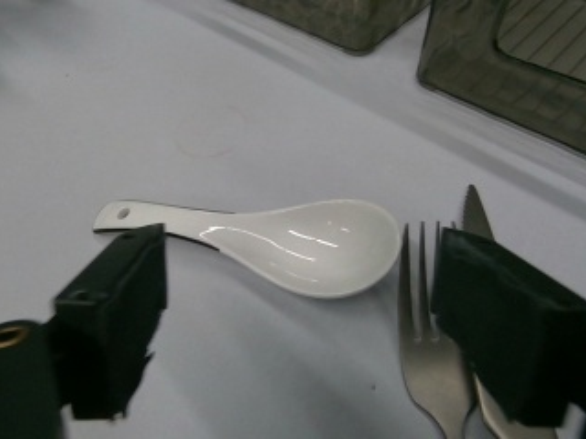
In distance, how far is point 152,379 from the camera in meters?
0.142

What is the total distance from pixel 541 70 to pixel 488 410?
0.443ft

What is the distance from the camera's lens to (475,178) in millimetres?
180

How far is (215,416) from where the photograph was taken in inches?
5.28

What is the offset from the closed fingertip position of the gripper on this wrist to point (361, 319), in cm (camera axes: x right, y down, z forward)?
(2.6, 2.8, 3.7)

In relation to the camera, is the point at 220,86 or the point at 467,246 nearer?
the point at 467,246

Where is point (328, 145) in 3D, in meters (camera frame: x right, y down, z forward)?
(0.017, -0.036, 0.197)

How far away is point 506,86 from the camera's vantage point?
186 millimetres

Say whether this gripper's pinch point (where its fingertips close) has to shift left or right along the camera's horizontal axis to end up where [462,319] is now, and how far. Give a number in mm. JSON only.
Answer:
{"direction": "right", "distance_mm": 38}

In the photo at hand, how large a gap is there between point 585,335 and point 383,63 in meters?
0.192

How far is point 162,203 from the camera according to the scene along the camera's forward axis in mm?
176

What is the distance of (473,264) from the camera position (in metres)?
0.086

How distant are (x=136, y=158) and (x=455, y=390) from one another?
17.6 cm

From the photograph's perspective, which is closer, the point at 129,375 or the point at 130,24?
the point at 129,375

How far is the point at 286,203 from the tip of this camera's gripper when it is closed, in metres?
0.069

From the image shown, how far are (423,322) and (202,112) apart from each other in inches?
6.11

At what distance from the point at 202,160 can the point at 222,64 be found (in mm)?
76

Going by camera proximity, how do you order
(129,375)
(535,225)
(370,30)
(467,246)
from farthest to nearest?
(370,30) > (535,225) > (467,246) > (129,375)

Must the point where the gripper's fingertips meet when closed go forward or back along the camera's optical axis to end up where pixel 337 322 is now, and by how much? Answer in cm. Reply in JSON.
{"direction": "forward", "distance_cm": 3.6}

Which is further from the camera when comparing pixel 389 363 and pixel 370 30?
pixel 370 30

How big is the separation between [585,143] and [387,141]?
0.081m

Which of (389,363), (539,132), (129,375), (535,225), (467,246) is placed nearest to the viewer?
(129,375)

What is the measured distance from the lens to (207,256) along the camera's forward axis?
16.8 cm

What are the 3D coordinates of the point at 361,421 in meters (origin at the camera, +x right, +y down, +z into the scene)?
(0.022, 0.066, 0.131)

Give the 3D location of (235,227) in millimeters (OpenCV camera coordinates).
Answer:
(-24, 3, 164)

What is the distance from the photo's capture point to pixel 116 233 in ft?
0.582

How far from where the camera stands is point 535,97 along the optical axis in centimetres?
18.1
